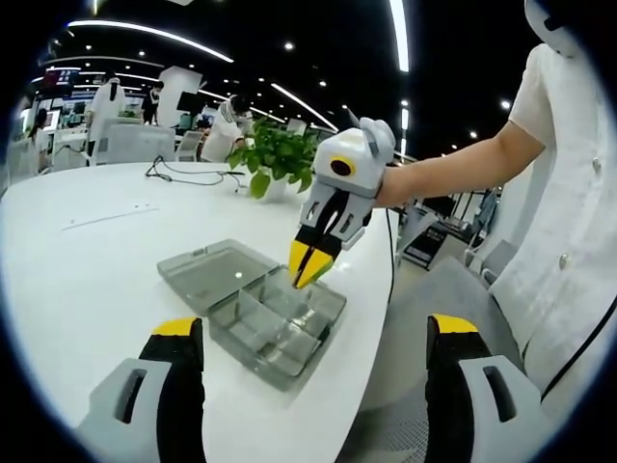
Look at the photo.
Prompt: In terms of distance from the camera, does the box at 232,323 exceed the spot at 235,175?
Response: no

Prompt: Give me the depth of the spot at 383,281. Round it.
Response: 47 centimeters

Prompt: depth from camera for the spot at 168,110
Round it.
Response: 340 centimeters

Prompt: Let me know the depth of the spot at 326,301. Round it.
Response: 29 centimeters

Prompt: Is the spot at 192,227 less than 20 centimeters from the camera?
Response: no

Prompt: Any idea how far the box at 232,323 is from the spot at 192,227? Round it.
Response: 28 centimeters

